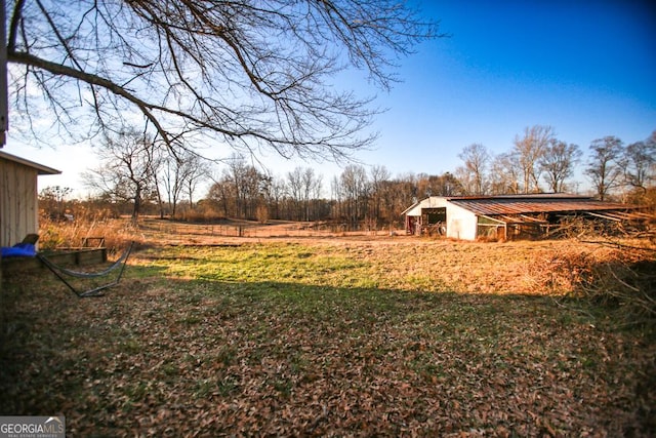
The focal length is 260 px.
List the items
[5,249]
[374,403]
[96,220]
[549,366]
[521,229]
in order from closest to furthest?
[374,403] → [549,366] → [5,249] → [96,220] → [521,229]

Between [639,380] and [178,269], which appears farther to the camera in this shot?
[178,269]

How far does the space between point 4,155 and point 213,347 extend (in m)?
5.27

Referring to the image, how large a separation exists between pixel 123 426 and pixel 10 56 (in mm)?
4136

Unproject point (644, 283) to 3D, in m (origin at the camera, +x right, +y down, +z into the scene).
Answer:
(4.45, 0.91, 3.68)

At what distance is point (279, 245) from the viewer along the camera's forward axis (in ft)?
48.4

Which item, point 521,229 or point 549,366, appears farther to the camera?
point 521,229

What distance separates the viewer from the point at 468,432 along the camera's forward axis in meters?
2.32

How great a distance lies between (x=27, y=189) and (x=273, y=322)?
19.8 feet

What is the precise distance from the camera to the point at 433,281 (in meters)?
7.07

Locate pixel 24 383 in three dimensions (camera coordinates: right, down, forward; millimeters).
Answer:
(-2664, 1437, 2293)

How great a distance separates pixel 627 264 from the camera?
4250mm

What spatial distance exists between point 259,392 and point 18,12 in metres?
4.78

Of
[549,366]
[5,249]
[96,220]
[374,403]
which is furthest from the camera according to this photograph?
[96,220]

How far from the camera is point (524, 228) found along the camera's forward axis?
1689cm

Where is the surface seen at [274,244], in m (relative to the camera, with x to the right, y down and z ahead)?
(-3.12, 1.49, 15.19)

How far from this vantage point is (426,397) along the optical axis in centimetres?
274

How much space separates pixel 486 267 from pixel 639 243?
452 cm

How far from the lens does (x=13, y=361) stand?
2346 millimetres

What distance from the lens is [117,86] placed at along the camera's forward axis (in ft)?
12.3

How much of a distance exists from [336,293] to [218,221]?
35854mm

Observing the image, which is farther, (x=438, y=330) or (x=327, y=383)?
(x=438, y=330)

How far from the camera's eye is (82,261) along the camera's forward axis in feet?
23.3
